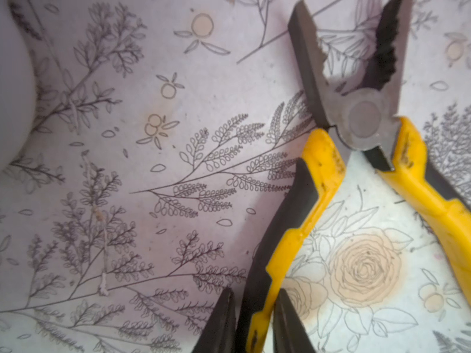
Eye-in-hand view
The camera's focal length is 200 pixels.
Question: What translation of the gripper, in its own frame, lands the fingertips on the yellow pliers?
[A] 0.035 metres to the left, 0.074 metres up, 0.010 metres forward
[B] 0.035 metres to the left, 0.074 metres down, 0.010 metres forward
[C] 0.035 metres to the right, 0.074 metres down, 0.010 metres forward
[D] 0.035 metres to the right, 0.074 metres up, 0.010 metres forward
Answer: D

